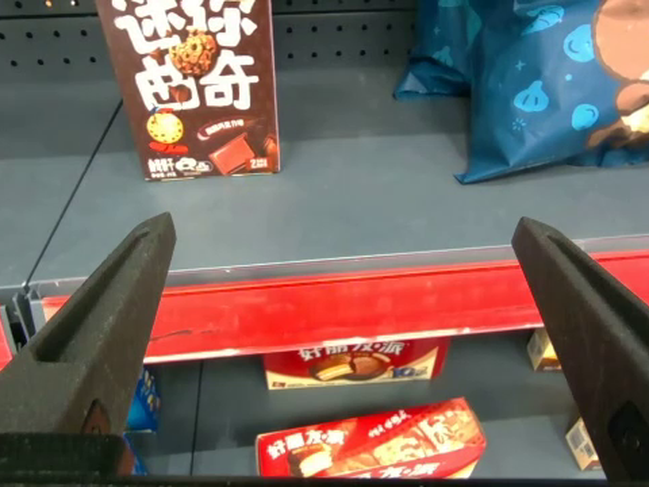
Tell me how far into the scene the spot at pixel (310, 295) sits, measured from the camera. 23.6 cm.
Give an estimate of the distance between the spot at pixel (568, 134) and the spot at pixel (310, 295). 18.9 cm.
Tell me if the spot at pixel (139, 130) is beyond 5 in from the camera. Yes.
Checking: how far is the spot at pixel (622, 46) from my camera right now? 26.0 cm.
